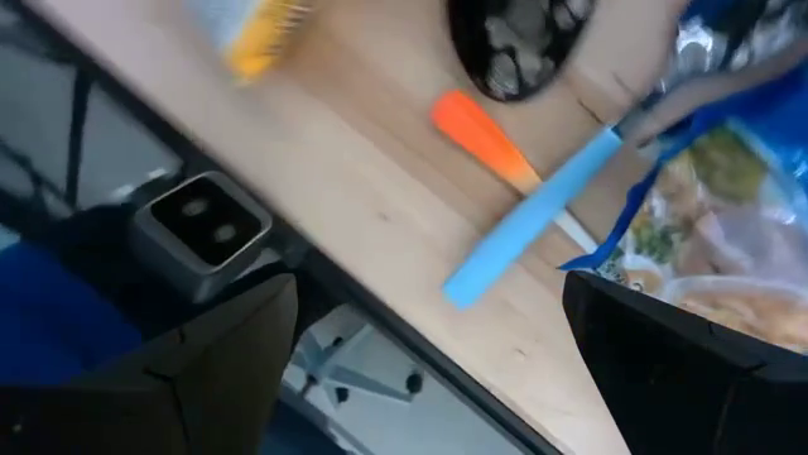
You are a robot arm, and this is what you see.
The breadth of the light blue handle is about 1.3 cm.
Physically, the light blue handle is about 9.1 cm in length.
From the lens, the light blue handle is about 16.2 cm away.
